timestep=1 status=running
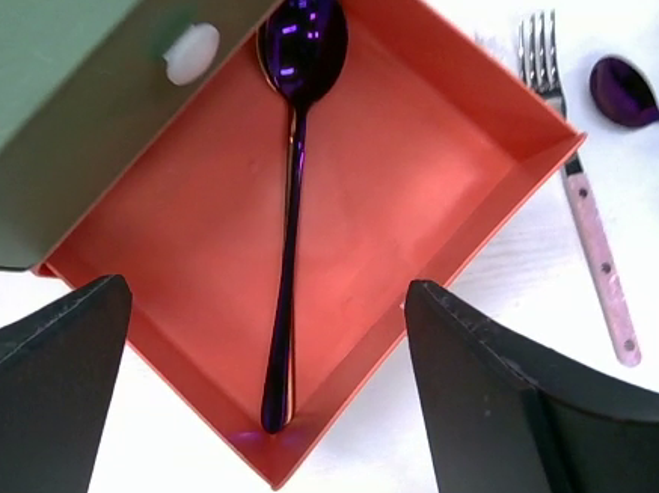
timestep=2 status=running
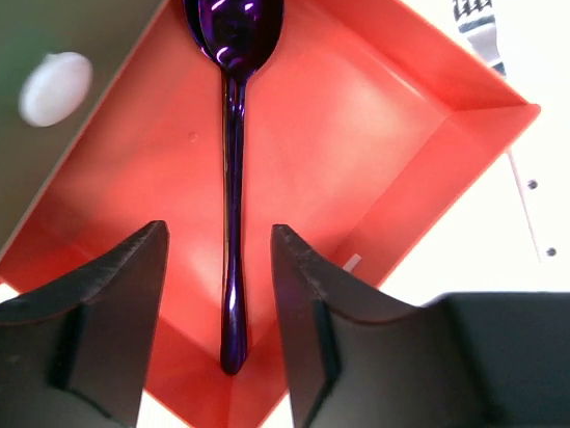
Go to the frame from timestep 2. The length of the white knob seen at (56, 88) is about 2.2 centimetres.
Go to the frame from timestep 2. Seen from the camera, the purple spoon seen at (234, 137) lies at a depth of 20.5 centimetres.
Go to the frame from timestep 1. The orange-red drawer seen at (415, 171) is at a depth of 29.3 centimetres.
